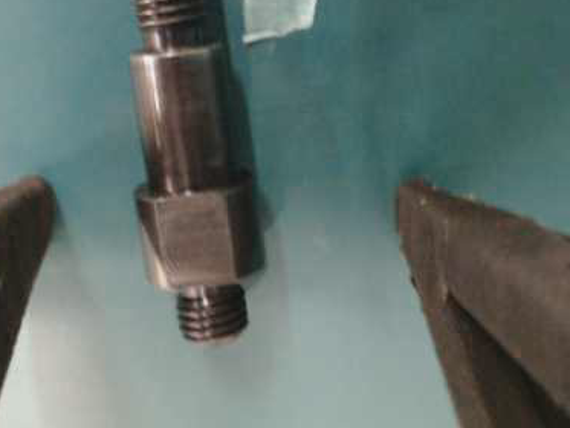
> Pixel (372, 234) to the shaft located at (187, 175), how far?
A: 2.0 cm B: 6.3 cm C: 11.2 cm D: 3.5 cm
D
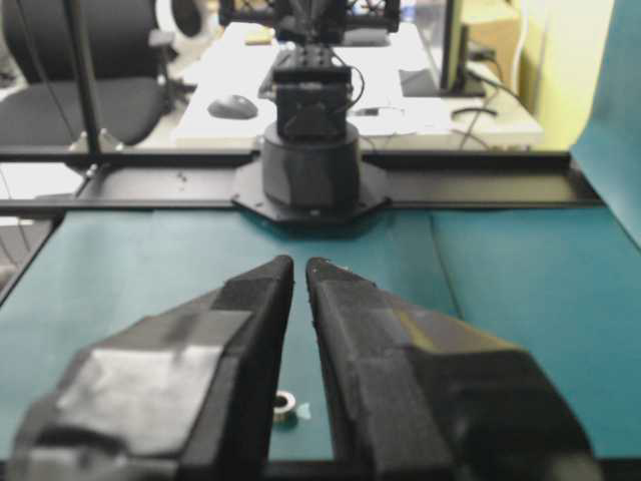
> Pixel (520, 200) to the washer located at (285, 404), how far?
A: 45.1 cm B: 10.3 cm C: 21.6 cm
A
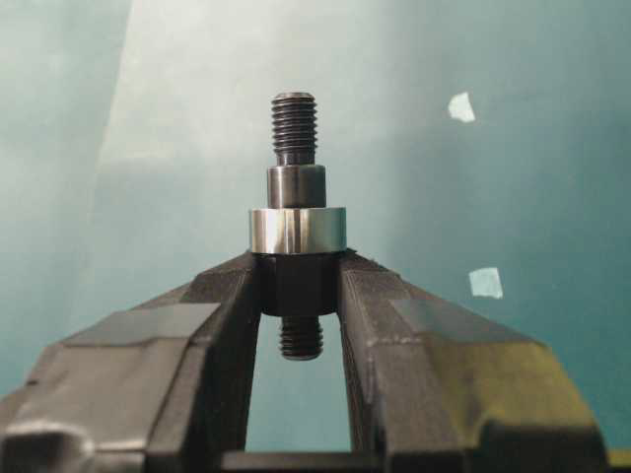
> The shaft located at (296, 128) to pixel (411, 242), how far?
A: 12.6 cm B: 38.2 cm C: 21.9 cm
A
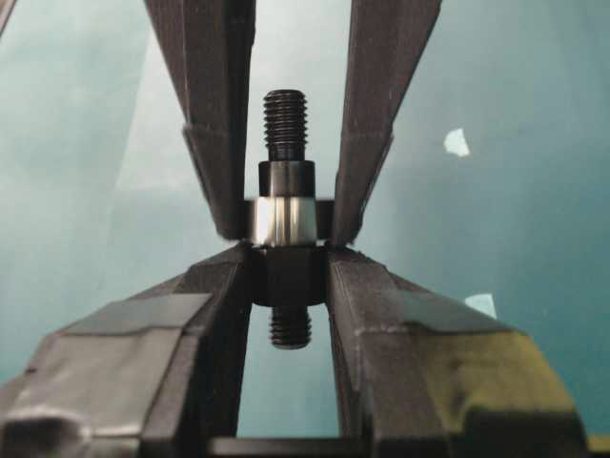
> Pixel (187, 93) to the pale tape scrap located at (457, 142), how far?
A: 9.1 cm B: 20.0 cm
B
